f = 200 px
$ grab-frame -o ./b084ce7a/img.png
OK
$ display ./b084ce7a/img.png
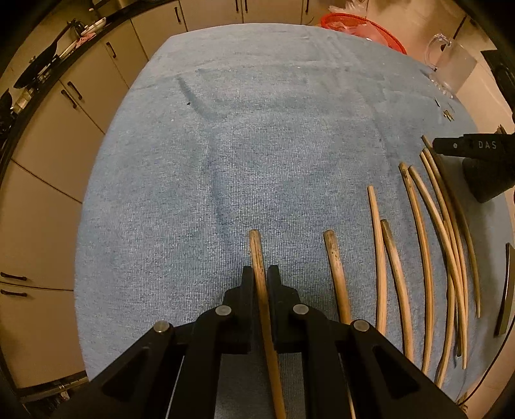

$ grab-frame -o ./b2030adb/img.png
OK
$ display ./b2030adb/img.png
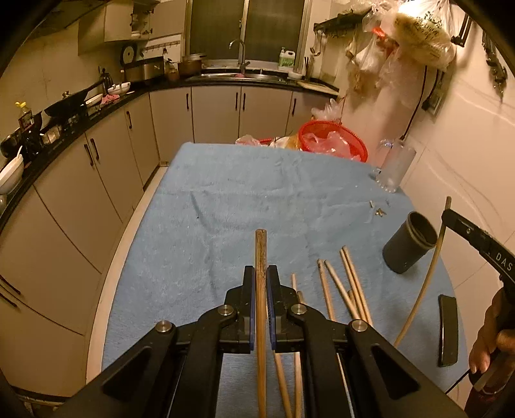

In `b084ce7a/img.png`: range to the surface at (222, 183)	13.5 cm.
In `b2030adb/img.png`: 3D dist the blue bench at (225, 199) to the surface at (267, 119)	122.0 cm.
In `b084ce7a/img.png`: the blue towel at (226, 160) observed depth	14.0 cm.
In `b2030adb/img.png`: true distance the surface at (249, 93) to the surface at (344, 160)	101.1 cm.
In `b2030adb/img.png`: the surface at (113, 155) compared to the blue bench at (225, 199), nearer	The blue bench at (225, 199).
